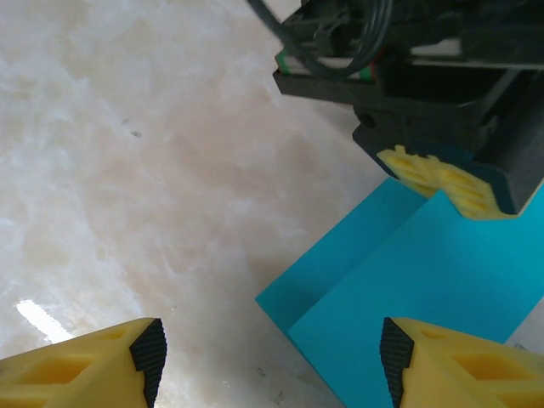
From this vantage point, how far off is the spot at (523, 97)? 8.7 centimetres
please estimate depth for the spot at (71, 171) 17.4 centimetres
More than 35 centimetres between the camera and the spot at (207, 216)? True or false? false
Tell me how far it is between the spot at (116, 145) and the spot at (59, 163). 3.1 centimetres
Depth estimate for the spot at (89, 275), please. 16.1 centimetres
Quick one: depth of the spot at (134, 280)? 16.2 centimetres
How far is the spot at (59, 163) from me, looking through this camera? 17.4 centimetres
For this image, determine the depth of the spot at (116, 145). 17.9 centimetres
